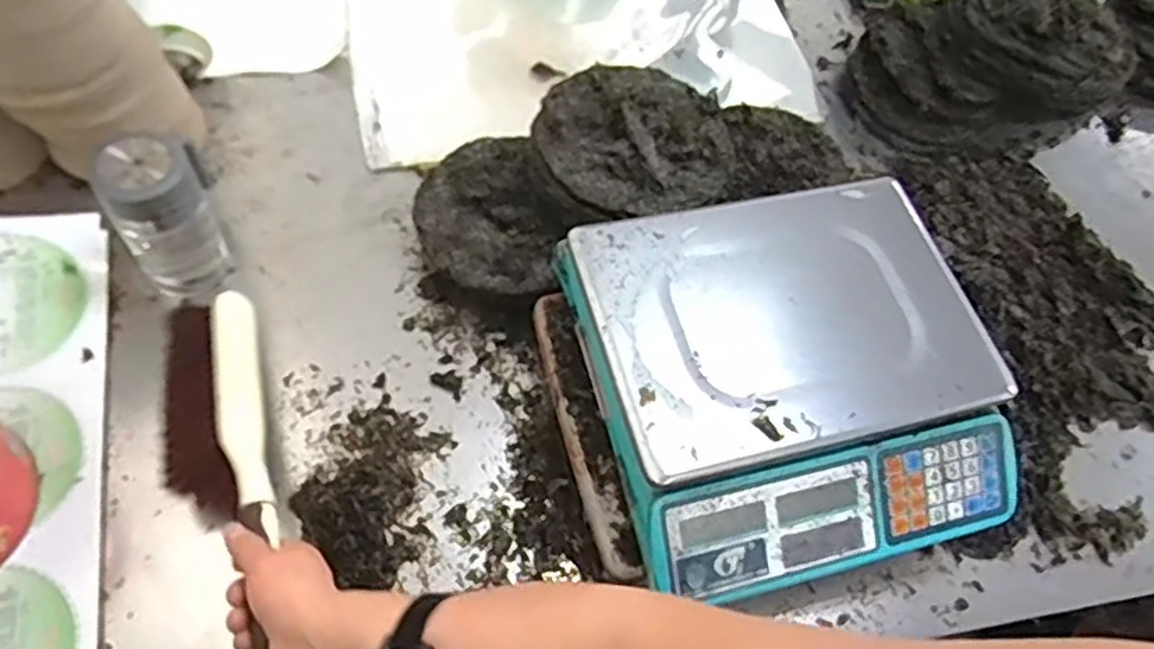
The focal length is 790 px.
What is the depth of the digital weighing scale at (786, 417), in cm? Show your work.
Opposite edges: (605, 429), (982, 320)
Actual span ≈ 32.6 cm
Apparent span = √((982 - 605)² + (429 - 320)²) = 392 px
Distance = focal length × actual span / apparent span = 790 × 32.6 / 392 = 65.7 cm
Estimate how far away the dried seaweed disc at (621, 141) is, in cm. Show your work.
Opposite edges: (532, 138), (730, 138)
Actual span ≈ 19.6 cm
Apparent span = 730 - 532 = 198 px
Distance = focal length × actual span / apparent span = 790 × 19.6 / 198 = 78.2 cm
